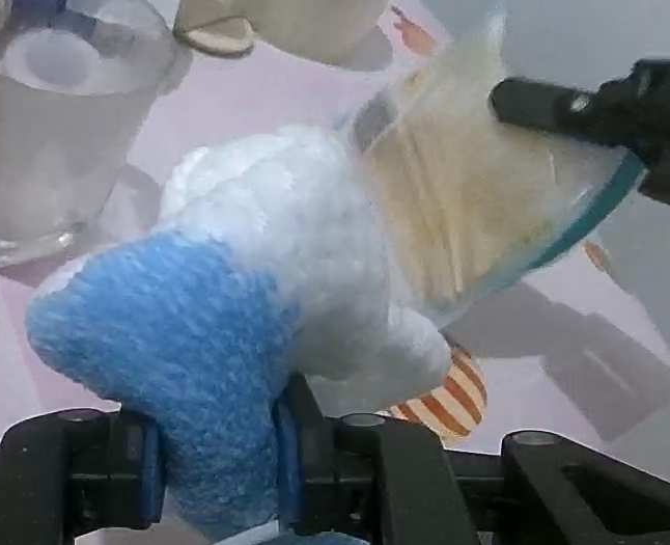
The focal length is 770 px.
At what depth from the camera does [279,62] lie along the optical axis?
1.332ft

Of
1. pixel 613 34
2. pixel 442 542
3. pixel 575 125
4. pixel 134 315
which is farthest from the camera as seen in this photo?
pixel 613 34

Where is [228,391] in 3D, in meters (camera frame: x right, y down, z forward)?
(-0.014, 0.016, 0.104)

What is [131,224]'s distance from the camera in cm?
28.4

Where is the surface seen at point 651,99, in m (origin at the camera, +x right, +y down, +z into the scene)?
(0.109, -0.056, 0.246)

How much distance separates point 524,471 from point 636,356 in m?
0.33

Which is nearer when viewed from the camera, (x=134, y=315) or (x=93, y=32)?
(x=134, y=315)

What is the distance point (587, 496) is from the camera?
92 millimetres

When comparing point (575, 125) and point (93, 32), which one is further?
point (575, 125)

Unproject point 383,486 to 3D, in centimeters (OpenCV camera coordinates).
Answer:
(0.6, 2.5, 8.9)

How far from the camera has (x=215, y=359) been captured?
102mm

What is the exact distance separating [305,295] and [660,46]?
89.8 cm

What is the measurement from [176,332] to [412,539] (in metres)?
0.04

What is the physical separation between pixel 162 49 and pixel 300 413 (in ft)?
0.52

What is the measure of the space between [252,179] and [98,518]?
5.4cm

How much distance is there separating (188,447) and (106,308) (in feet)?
0.07

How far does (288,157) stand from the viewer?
0.12 metres

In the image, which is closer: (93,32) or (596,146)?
(93,32)

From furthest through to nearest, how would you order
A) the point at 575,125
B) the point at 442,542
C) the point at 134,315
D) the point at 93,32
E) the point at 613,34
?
1. the point at 613,34
2. the point at 575,125
3. the point at 93,32
4. the point at 134,315
5. the point at 442,542

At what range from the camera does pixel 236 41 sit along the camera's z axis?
1.287 ft

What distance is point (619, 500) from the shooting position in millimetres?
88

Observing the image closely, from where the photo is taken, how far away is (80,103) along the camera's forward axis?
20.2 cm

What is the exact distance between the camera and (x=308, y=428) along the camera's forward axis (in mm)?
106
